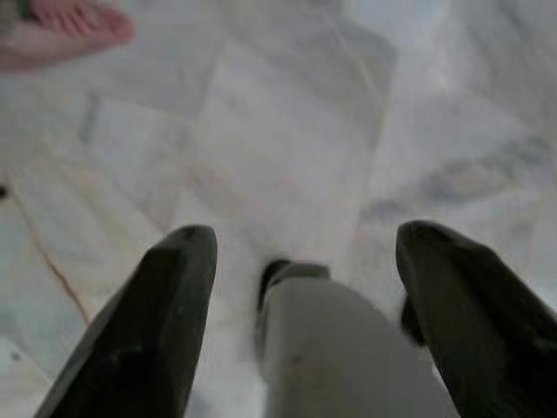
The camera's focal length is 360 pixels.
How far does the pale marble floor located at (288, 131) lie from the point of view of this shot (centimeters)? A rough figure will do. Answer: 64 cm.
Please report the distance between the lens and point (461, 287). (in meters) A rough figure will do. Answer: 0.07 m.
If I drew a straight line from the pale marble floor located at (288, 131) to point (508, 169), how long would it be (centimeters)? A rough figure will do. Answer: 42 cm.
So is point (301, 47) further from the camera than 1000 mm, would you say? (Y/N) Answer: N.
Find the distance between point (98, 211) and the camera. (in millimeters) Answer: 637 mm.
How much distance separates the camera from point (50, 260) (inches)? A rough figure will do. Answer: 25 in.
